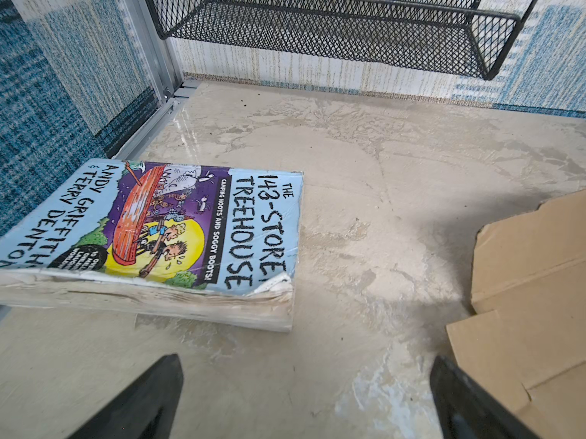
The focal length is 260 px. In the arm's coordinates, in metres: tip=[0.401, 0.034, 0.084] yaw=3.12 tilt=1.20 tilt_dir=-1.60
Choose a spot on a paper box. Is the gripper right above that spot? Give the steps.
Paper box: pixel (571, 319)
Spot straight below the gripper: (297, 406)
Error right in the picture ≈ 0.193 m
Error up in the picture ≈ 0.047 m
Picture right, in the arm's axes = (cos(yaw), sin(yaw)) = (cos(3.12), sin(3.12)) = (-1.000, 0.022)
Picture up, in the arm's axes = (-sin(yaw), cos(yaw)) = (-0.022, -1.000)
Move = error right × picture right + error up × picture up = 0.193 × (-1.000, 0.022) + 0.047 × (-0.022, -1.000) = (-0.194, -0.043) m
New position = tip + move = (0.401, 0.034) + (-0.194, -0.043) = (0.207, -0.009) m
Distance to move = √((-0.194)² + (-0.043)²) = 0.199 m
Lined up (within 0.02 m)? 0.199 ≥ 0.02, so no
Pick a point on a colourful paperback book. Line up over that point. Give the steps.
Colourful paperback book: pixel (140, 234)
Spot straight below the gripper: (297, 406)
Error right in the picture ≈ -0.109 m
Error up in the picture ≈ 0.090 m
Picture right, in the arm's axes = (cos(yaw), sin(yaw)) = (cos(3.12), sin(3.12)) = (-1.000, 0.022)
Picture up, in the arm's axes = (-sin(yaw), cos(yaw)) = (-0.022, -1.000)
Move = error right × picture right + error up × picture up = -0.109 × (-1.000, 0.022) + 0.090 × (-0.022, -1.000) = (0.107, -0.092) m
New position = tip + move = (0.401, 0.034) + (0.107, -0.092) = (0.508, -0.058) m
Distance to move = √(0.107² + (-0.092)²) = 0.141 m
Lined up before moving (within 0.02 m)? 0.141 ≥ 0.02, so no
